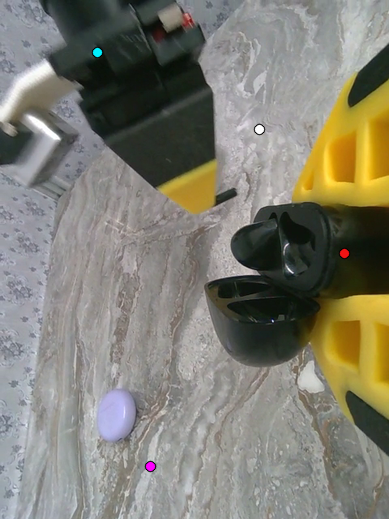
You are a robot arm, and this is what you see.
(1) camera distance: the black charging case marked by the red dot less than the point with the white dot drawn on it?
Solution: Yes
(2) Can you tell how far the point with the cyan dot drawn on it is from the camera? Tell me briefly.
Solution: Estimated at 13.2cm.
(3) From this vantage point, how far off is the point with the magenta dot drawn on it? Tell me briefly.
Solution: 28.7cm or so.
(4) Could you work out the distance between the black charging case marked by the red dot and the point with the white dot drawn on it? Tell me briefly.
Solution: Straight line: 34.9cm.
